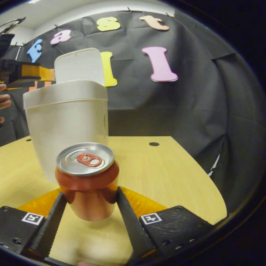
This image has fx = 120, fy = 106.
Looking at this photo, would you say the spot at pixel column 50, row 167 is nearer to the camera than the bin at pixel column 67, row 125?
no
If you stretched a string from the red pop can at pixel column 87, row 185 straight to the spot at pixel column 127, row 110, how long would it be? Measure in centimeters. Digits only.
63.8
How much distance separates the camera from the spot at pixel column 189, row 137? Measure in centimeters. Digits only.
70.6
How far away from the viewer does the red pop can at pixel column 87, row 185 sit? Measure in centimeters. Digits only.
8.1
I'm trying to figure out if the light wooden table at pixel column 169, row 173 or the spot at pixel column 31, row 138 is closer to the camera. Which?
spot at pixel column 31, row 138
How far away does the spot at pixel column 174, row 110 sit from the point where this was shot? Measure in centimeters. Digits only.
66.6
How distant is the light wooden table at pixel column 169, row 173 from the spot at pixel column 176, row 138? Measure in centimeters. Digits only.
42.1
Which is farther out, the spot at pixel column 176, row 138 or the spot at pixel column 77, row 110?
spot at pixel column 176, row 138
